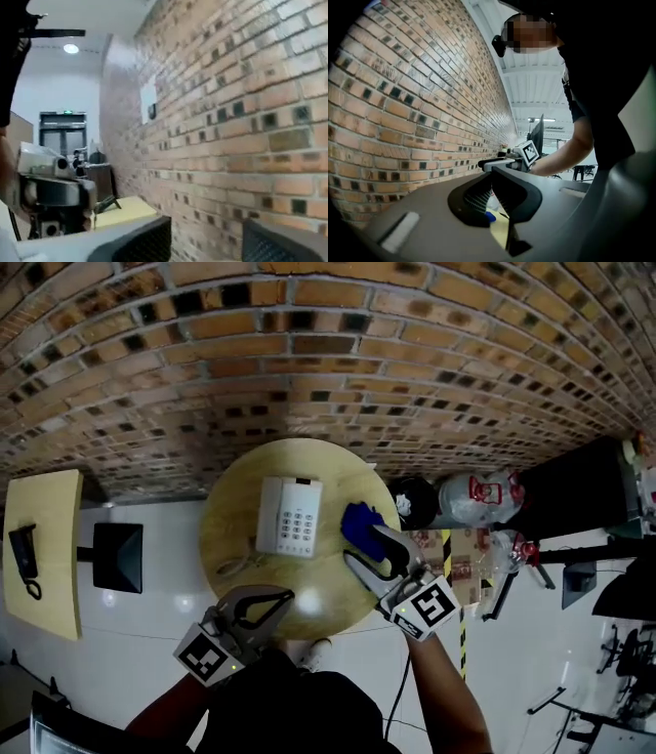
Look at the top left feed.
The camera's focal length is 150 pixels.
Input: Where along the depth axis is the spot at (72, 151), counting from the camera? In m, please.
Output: about 5.224 meters
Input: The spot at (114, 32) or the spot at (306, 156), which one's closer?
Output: the spot at (306, 156)
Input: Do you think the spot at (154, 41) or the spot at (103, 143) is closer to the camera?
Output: the spot at (154, 41)
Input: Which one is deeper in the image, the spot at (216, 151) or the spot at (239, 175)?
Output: the spot at (216, 151)
